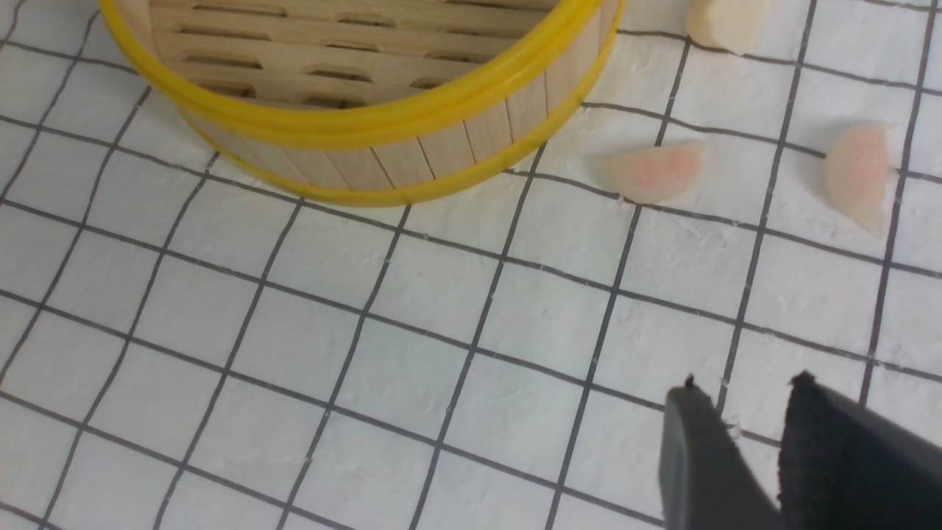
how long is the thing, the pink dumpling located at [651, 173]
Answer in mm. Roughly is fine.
About 38 mm.
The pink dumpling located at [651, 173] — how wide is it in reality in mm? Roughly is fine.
About 23 mm.
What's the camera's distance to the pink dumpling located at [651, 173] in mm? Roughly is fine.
About 270 mm.
